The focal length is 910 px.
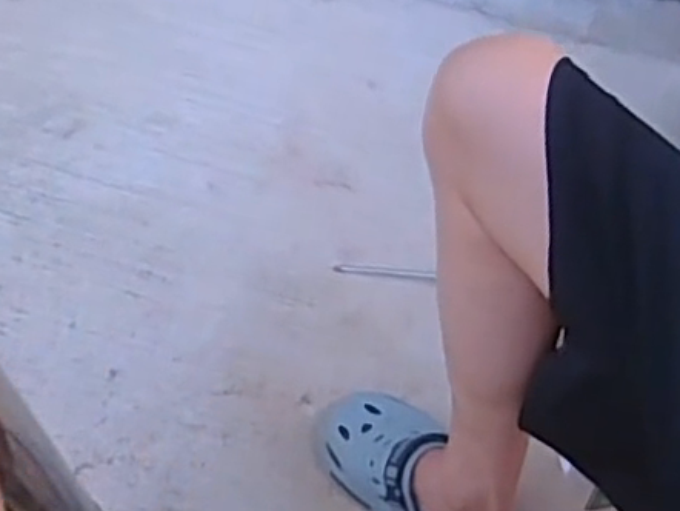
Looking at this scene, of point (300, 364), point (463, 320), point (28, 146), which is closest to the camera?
point (463, 320)

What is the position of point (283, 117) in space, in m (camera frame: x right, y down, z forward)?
(-0.070, -0.176, 1.193)

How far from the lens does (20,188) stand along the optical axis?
112.6 cm

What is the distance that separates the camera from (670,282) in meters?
0.525

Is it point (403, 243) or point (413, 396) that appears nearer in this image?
point (413, 396)

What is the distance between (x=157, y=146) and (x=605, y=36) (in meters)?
0.617

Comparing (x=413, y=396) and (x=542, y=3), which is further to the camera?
(x=542, y=3)

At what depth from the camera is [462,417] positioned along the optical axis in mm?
707

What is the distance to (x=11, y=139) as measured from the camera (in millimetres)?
1151

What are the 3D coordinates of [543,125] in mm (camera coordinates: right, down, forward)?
(123, -79, 547)

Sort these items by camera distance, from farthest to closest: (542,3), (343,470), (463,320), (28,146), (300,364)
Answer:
(542,3) > (28,146) > (300,364) > (343,470) > (463,320)

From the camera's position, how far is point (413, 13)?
4.272 ft

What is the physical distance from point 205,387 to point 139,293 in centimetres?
14.5

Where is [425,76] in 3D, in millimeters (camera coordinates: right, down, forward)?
(117, -243, 1243)

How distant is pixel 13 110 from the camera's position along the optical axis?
3.787 ft

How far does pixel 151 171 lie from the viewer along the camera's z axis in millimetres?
1120

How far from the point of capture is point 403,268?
1.027 m

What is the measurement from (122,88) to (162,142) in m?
0.095

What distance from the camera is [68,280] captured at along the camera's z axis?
1052 millimetres

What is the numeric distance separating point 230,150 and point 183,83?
11.9 centimetres

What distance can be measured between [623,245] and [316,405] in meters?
0.475

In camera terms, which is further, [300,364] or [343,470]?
[300,364]

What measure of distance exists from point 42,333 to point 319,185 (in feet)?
1.159
